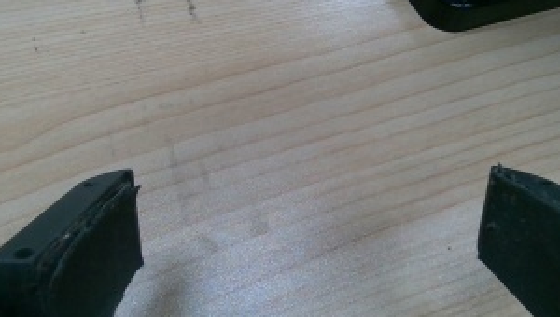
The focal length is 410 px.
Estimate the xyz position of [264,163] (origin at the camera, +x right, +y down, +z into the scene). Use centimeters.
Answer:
(-0.5, 0.2, 13.6)

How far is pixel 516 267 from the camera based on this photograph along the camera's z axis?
3.33 inches

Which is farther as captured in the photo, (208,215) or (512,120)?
(512,120)

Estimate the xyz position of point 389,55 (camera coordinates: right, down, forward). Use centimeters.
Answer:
(4.4, -4.1, 16.4)

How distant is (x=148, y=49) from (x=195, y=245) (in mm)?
84

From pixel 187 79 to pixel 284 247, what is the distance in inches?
2.92

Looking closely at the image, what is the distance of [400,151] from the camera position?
0.141 metres

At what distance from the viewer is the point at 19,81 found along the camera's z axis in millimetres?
148

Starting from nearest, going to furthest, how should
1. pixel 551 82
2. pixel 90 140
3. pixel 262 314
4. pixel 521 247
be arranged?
pixel 521 247, pixel 262 314, pixel 90 140, pixel 551 82

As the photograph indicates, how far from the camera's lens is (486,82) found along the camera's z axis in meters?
0.160

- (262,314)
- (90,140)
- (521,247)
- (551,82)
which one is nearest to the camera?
(521,247)

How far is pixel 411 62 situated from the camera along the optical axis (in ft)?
0.534

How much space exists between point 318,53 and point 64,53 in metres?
0.100

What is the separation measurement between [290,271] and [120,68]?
0.328ft

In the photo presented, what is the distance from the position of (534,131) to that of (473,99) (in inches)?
0.94

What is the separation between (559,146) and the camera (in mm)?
147

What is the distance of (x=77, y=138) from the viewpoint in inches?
5.41

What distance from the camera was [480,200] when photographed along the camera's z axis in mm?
134

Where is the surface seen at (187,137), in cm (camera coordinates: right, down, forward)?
(-3.2, -0.7, 14.0)

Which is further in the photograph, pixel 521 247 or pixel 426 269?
pixel 426 269

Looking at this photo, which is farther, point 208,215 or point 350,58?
point 350,58

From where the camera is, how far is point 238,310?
11.3 cm

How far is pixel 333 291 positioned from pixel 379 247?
2.0cm
